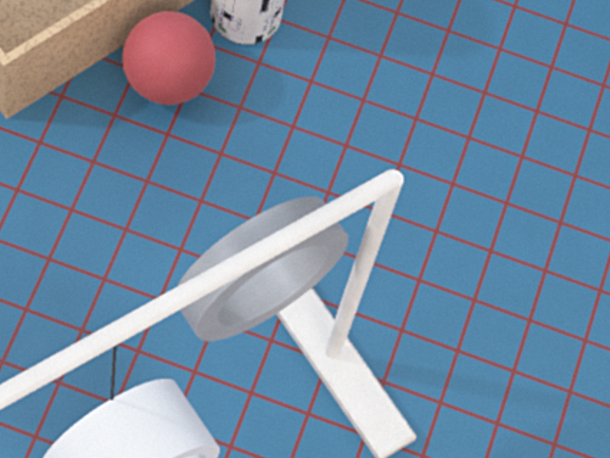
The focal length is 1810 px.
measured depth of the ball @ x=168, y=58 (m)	1.27
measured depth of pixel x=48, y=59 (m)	1.27
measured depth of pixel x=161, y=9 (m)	1.34
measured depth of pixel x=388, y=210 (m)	1.03
